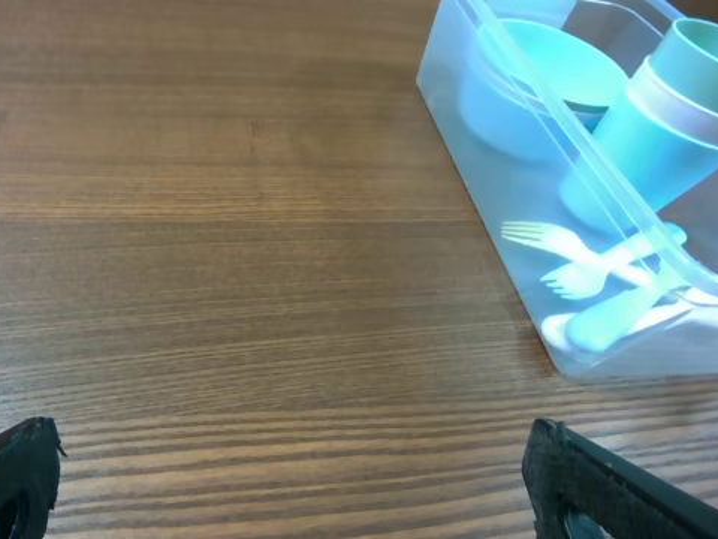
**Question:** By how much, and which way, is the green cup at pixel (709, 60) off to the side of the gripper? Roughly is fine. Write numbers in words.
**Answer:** Two hundred seventeen millimetres right.

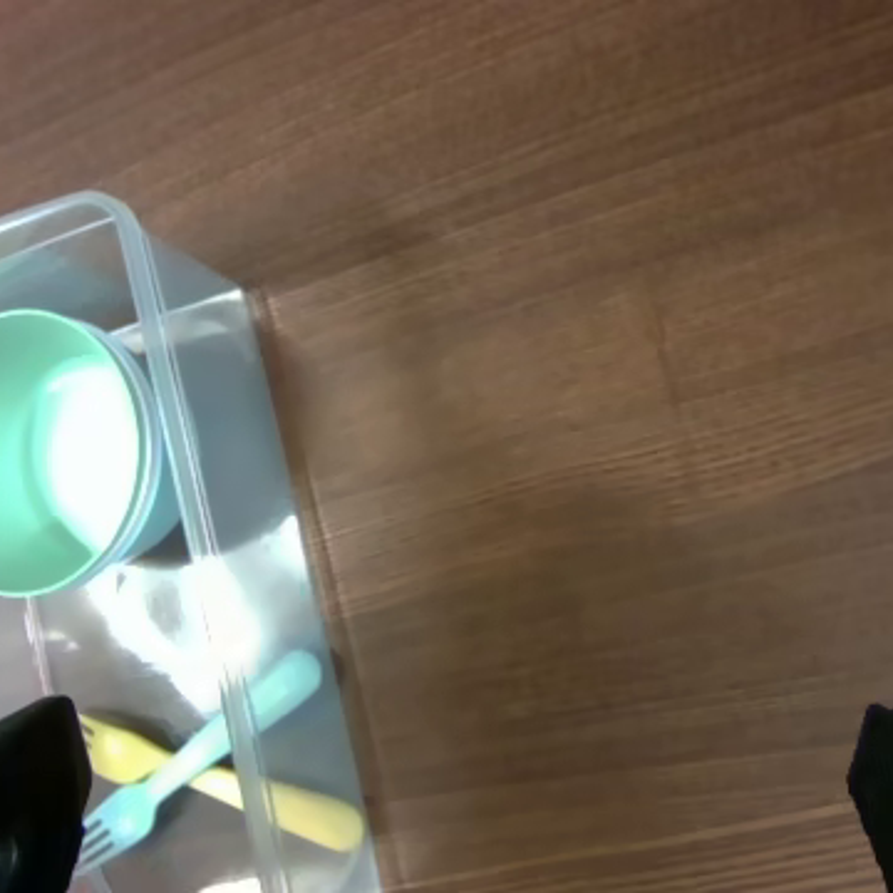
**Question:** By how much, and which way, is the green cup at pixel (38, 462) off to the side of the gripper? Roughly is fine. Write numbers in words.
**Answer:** Two hundred seventeen millimetres left.

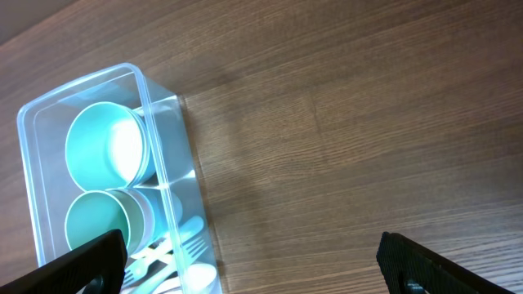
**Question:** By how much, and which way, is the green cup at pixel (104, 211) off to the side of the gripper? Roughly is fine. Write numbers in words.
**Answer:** One hundred sixty-nine millimetres left.

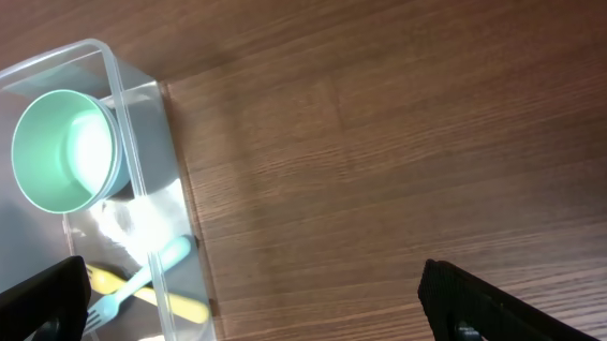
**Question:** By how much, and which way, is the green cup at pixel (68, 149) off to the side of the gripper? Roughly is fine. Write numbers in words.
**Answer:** Two hundred eighteen millimetres left.

